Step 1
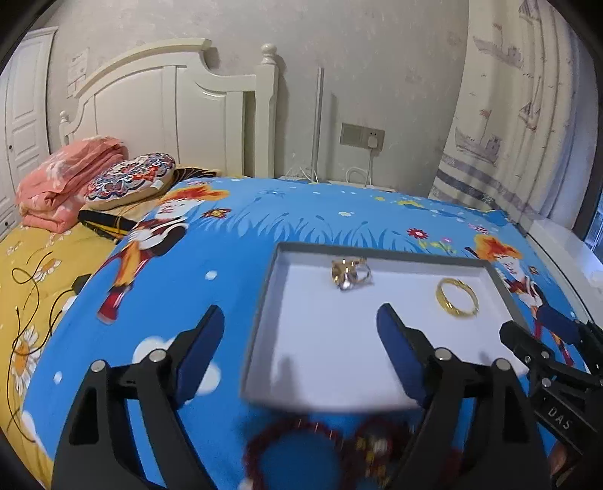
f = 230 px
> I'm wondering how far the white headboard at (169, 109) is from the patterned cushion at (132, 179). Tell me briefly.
Roughly 45.2 centimetres in a straight line.
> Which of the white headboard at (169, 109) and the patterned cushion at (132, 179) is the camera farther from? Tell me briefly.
the white headboard
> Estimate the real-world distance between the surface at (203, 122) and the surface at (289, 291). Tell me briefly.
I get 89.3 centimetres.
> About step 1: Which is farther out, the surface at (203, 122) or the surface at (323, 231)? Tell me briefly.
The surface at (203, 122) sits farther back.
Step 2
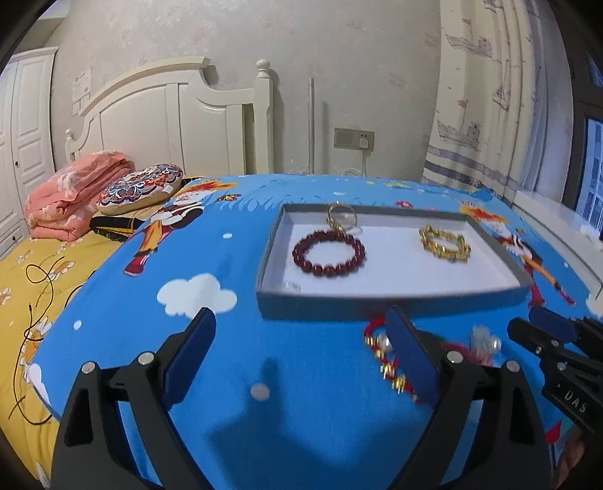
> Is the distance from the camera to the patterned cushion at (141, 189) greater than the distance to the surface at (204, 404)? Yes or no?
Yes.
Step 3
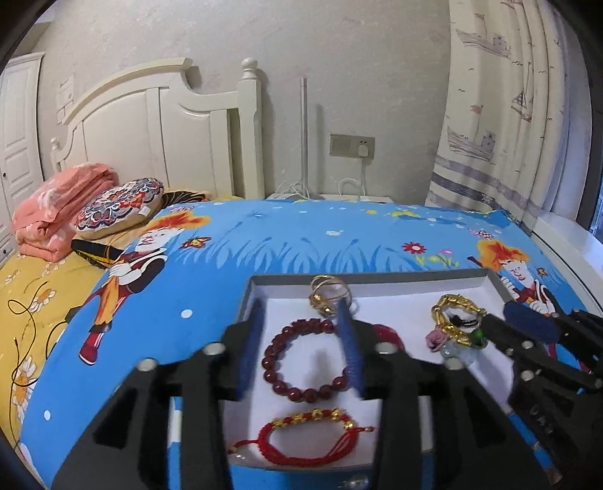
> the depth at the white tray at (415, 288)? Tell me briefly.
22.7 centimetres from the camera.
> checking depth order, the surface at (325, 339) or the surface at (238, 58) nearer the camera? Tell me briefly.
Going with the surface at (325, 339).
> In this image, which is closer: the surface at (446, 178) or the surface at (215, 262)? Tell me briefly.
The surface at (215, 262) is nearer the lens.
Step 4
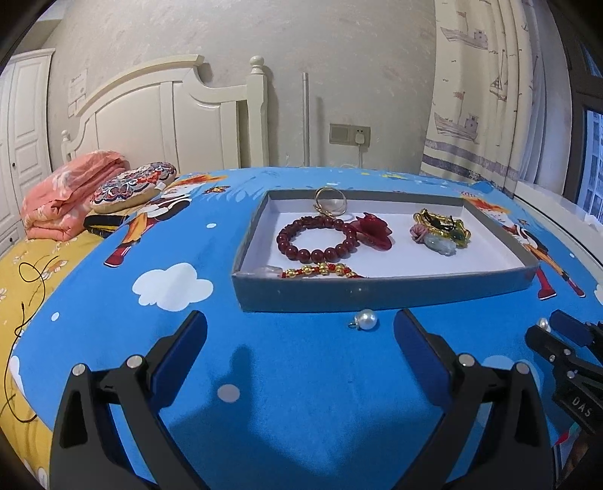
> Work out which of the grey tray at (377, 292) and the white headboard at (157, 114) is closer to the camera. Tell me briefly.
the grey tray
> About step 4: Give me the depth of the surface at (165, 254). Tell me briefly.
Approximately 22.3 centimetres.
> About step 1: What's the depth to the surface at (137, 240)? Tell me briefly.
27.9 centimetres, roughly.
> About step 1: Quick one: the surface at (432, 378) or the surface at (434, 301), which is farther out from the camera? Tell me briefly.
the surface at (434, 301)
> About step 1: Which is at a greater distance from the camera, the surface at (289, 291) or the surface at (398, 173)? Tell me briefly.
The surface at (398, 173) is further away.
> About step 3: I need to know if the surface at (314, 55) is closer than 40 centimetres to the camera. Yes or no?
No.
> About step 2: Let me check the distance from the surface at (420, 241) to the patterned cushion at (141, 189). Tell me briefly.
Close to 78.6 centimetres.
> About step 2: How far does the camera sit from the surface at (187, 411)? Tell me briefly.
Its depth is about 11.0 centimetres.
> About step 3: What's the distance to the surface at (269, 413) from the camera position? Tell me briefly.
13.6 centimetres, roughly.
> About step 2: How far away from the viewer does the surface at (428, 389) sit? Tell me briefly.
The depth is 6.1 centimetres.
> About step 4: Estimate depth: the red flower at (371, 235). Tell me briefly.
The camera is 22.1 centimetres from the red flower at (371, 235).
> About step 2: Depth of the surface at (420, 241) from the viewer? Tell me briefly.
Close to 28.0 centimetres.
